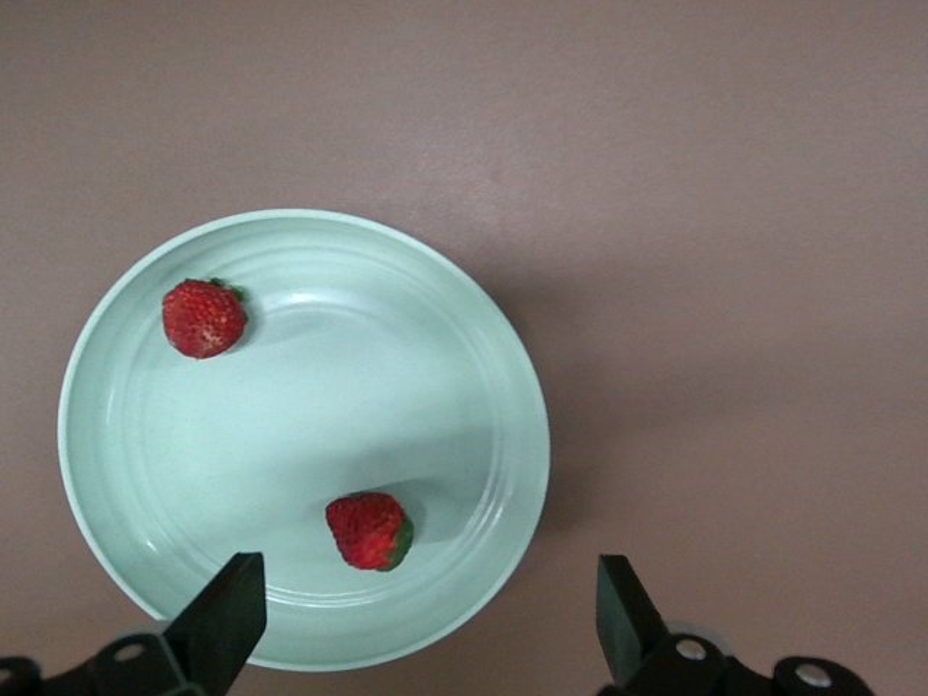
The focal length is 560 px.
The true width of the strawberry at pixel (371, 529) is three centimetres.
The camera's distance to the pale mint-green plate comes out to twenty-four centimetres.
